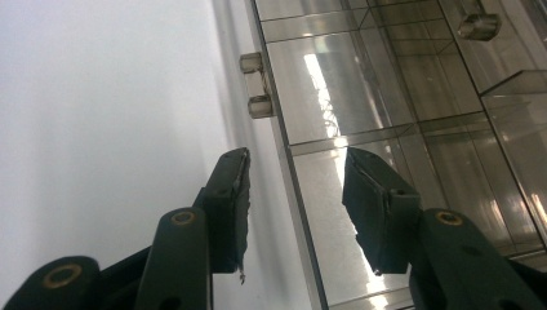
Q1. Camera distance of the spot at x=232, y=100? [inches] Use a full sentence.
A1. The range from the camera to the spot at x=232, y=100 is 7.2 in.

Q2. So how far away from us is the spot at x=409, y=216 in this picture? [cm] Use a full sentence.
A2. The distance between the lens and the spot at x=409, y=216 is 7.1 cm.

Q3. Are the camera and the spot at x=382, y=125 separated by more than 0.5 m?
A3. Nope.

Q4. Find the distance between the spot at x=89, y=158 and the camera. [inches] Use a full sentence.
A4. The distance from the camera to the spot at x=89, y=158 is 6.2 in.

